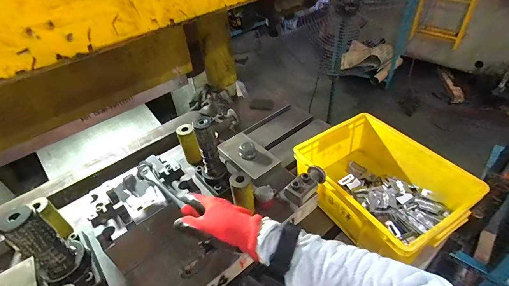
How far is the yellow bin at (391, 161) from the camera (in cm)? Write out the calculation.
Edges: (301, 142), (453, 232)
Actual size ≈ 42.8 cm
Apparent size = √((453 - 301)² + (232 - 142)²) = 177 px
Focal length ≈ 280 px
Distance = focal length × actual size / apparent size = 280 × 42.8 / 177 = 67.7 cm
